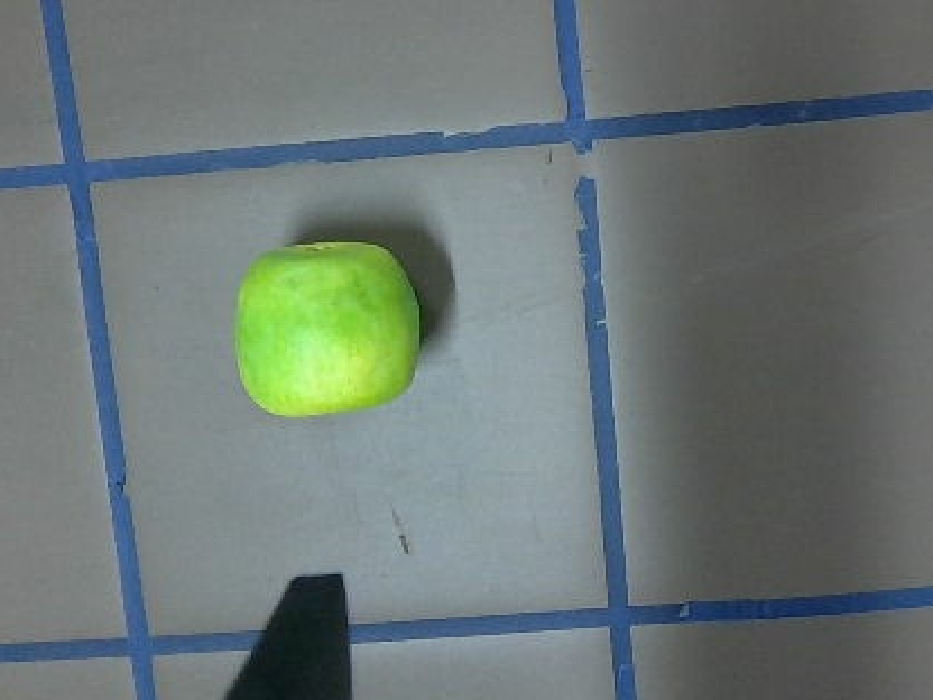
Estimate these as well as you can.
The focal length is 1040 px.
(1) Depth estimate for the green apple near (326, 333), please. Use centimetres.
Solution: Approximately 42 cm.
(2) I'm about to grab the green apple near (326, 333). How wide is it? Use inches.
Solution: Approximately 3 in.
